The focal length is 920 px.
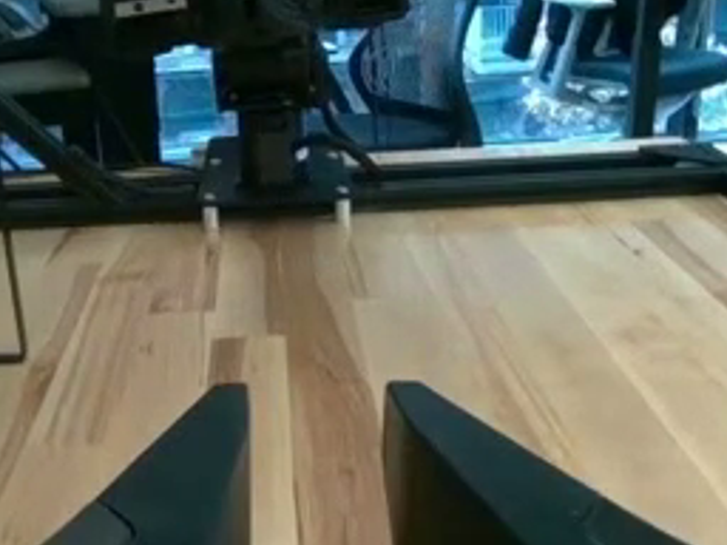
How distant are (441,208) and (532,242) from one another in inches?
4.12

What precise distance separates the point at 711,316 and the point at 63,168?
0.49 metres

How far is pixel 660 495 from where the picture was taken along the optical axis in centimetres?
41.4

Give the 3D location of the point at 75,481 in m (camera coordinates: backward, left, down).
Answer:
(-0.413, 0.133, 0.097)

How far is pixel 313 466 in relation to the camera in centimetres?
42.8

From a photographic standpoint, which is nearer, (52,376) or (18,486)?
(18,486)

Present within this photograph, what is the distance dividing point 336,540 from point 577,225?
42.0 centimetres

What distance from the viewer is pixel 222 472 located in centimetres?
8.0

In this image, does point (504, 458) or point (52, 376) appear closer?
point (504, 458)

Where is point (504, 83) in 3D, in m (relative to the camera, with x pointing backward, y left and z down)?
(-3.566, -0.513, -0.710)

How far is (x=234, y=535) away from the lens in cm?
7.8

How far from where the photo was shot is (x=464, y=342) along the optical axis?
54.8cm

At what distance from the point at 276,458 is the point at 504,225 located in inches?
14.13

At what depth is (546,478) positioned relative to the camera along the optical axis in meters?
0.08

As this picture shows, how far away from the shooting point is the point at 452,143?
2.94 m

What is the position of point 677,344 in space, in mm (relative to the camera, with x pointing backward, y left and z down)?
(-545, -173, 40)

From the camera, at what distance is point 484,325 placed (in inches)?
22.39

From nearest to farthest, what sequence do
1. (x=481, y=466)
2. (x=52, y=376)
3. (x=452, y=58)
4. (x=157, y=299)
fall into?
(x=481, y=466), (x=52, y=376), (x=157, y=299), (x=452, y=58)

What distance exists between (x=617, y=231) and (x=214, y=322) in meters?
0.32

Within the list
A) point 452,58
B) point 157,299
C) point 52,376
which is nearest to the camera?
point 52,376

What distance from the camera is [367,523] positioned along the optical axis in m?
0.39

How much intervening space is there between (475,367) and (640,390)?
0.274ft

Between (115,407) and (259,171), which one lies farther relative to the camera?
(259,171)
